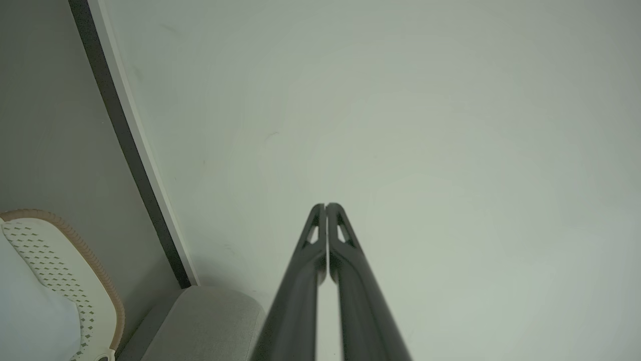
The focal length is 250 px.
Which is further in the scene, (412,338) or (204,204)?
(412,338)

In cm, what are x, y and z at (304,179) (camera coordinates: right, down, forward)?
(-3.9, -3.1, 62.0)

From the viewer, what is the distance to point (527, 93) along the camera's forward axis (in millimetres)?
494

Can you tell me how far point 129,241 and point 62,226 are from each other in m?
0.344

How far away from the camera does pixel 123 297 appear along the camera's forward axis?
599mm

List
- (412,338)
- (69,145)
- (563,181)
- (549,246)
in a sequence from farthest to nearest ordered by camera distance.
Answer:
(412,338) > (549,246) > (563,181) > (69,145)

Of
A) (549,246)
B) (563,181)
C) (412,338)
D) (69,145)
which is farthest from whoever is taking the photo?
(412,338)

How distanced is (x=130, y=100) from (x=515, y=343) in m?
1.460

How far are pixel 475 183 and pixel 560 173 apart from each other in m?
0.207

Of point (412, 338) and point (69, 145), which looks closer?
point (69, 145)

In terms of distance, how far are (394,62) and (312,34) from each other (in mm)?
170

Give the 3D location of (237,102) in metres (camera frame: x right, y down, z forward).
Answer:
(-0.180, -0.194, 0.528)

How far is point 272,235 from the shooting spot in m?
0.718

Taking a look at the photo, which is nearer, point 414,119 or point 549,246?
point 414,119

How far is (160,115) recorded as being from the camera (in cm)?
54.8

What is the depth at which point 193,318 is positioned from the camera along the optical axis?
60.6cm

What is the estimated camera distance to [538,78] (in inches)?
18.84

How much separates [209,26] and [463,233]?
0.792m

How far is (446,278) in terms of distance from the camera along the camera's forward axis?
783 millimetres

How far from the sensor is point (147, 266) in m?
0.687

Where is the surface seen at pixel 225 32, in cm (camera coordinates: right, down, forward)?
(-18.3, -30.6, 46.3)

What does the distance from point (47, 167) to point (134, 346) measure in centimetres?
43.7

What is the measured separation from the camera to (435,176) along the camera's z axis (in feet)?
1.987
